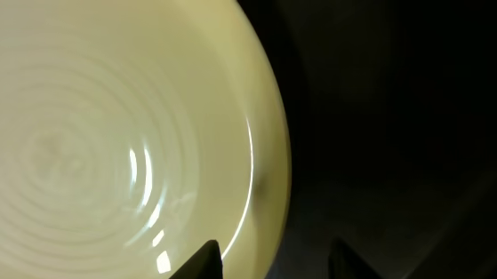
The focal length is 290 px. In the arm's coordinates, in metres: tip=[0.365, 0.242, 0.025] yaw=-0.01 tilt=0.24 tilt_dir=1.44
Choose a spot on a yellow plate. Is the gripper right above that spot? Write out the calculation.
Yellow plate: pixel (139, 163)
Spot straight below the gripper: (267, 227)
Offset right in the picture ~ -0.053 m
Offset up in the picture ~ 0.027 m
Picture right, in the arm's axes = (cos(yaw), sin(yaw)) = (cos(-0.01), sin(-0.01)) = (1.000, -0.010)
Picture up, in the arm's axes = (-sin(yaw), cos(yaw)) = (0.010, 1.000)
Move = offset right * picture right + offset up * picture up = -0.053 * (1.000, -0.010) + 0.027 * (0.010, 1.000) = (-0.053, 0.028) m
New position = tip + move = (0.365, 0.242) + (-0.053, 0.028) = (0.312, 0.270) m
Length of the move = sqrt((-0.053)**2 + 0.028**2) = 0.060 m
Lined up (within 0.02 m)? 0.060 >= 0.02, so no
